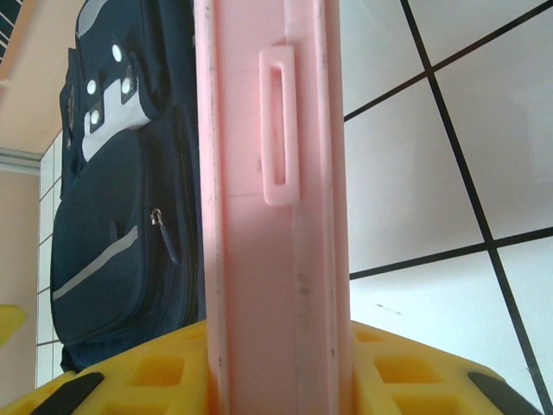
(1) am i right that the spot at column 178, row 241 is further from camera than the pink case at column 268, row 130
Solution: Yes.
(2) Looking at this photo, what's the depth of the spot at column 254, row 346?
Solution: 6.0 centimetres.
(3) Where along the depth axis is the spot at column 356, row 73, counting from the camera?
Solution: 22.4 centimetres.
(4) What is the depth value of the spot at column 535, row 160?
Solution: 15.5 centimetres.
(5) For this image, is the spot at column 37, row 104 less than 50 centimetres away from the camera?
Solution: No.
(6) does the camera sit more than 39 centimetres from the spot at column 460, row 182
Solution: No.
